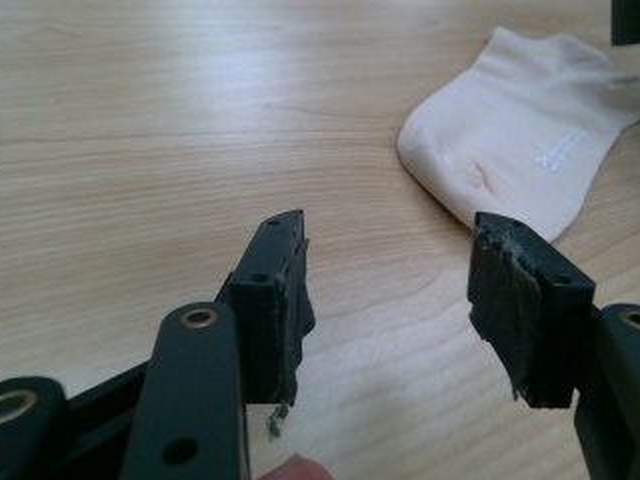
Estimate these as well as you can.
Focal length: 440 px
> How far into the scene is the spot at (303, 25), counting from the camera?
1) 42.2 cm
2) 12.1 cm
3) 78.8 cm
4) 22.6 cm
4
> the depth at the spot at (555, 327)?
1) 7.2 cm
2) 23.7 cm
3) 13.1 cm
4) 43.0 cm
1
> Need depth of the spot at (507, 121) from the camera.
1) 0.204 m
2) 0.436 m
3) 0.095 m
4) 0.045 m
1
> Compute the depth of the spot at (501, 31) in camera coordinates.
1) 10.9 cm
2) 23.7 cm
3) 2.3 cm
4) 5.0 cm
2
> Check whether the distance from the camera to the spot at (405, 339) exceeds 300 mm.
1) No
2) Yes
1
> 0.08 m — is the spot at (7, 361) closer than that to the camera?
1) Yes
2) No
2
